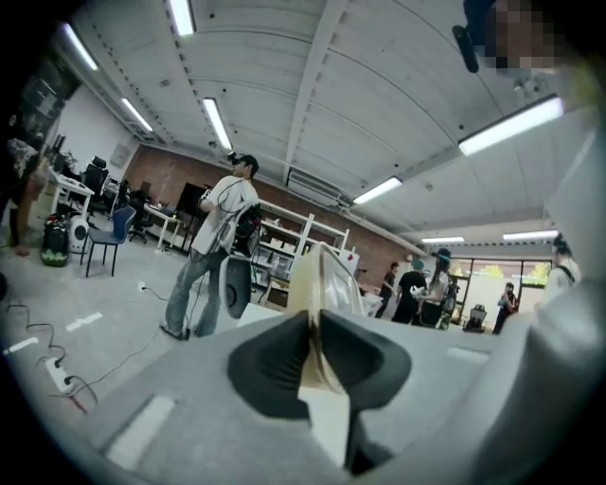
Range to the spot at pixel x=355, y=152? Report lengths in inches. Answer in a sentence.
The depth of the spot at pixel x=355, y=152 is 81 in.
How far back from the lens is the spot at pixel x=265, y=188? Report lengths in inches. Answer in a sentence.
The spot at pixel x=265, y=188 is at a depth of 136 in.
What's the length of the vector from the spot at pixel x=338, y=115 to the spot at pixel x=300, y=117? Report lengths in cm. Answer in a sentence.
As the crow flies, the spot at pixel x=338, y=115 to the spot at pixel x=300, y=117 is 51 cm.
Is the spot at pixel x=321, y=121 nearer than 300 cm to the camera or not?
Yes.
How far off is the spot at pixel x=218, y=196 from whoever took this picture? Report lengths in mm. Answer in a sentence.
Relative to the camera, the spot at pixel x=218, y=196 sits at a depth of 926 mm.
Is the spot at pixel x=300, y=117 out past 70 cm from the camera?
Yes.
